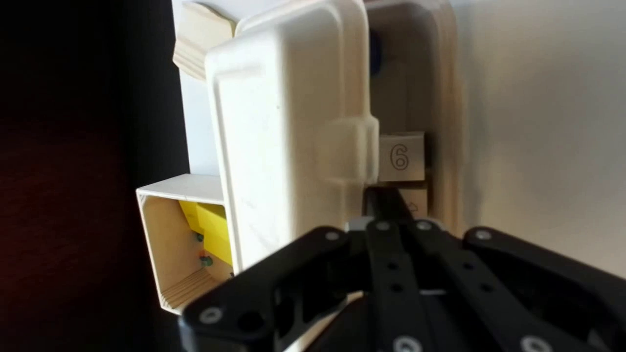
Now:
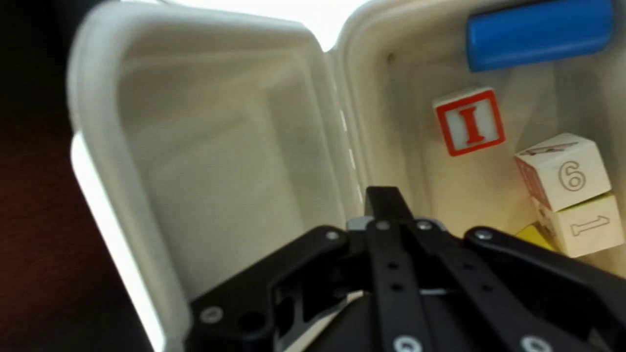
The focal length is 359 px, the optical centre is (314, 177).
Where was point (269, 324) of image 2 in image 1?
on the gripper
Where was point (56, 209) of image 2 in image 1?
[88, 200]
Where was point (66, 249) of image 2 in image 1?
[93, 239]
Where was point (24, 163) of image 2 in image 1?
[66, 154]
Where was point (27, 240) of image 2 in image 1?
[59, 227]
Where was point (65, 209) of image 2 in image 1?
[96, 200]
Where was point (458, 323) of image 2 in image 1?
on the gripper
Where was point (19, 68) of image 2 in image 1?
[73, 66]
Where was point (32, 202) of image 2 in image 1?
[67, 191]
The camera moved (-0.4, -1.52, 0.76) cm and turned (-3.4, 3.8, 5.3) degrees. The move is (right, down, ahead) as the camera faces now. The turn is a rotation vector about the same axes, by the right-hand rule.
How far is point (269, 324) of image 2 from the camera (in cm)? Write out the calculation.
In image 1: it moves with the camera, so can't triangulate
Depth ≈ 8.8 cm
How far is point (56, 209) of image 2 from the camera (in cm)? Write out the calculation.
In image 1: (88, 200)
Lens distortion: small
Without the rotation = (88, 200) rotated by (3.4, -3.8, -5.3) degrees = (57, 202)
Disparity in y = 202 - 209 = -7 px, too small to triangulate
Depth ≈ 78.7 cm
